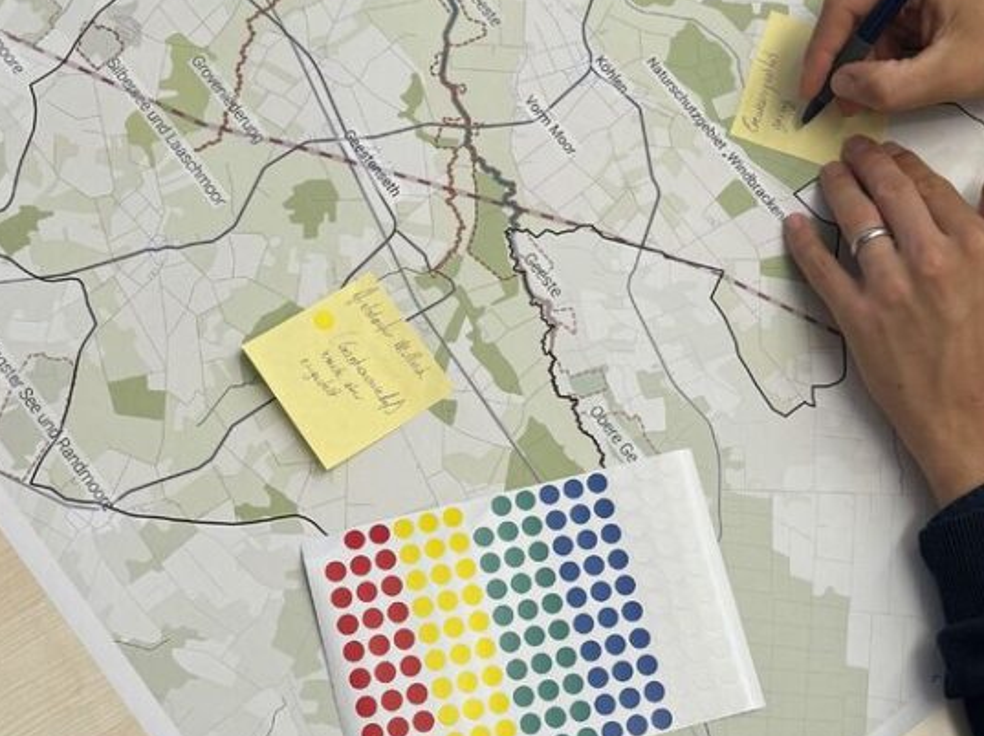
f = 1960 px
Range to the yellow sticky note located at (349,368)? The depth is 99.0 centimetres.
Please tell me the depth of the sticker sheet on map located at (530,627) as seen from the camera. It's roughly 96.6 centimetres from the lens.
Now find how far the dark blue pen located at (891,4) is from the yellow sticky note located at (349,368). My estimate is 34.1 centimetres.
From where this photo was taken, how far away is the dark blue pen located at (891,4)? 102.7 centimetres, roughly.
